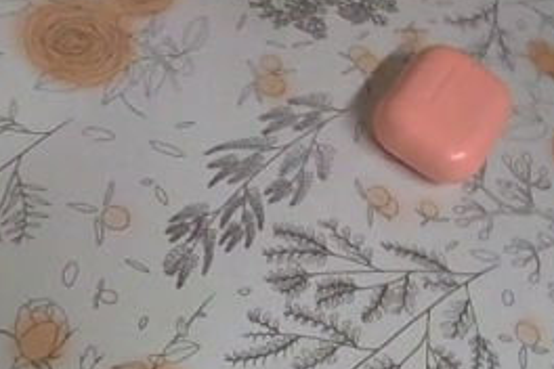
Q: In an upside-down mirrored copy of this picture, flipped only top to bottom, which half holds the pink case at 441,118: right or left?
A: Right
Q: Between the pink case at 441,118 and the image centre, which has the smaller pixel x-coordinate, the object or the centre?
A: The centre
